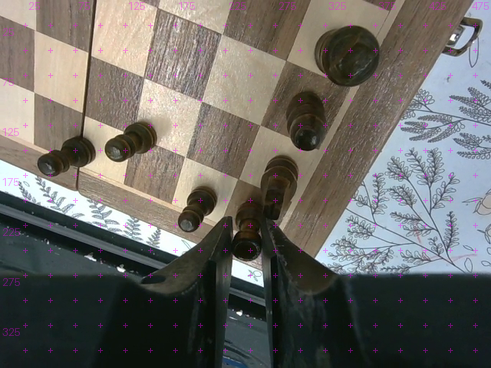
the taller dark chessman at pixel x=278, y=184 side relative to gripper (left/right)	right
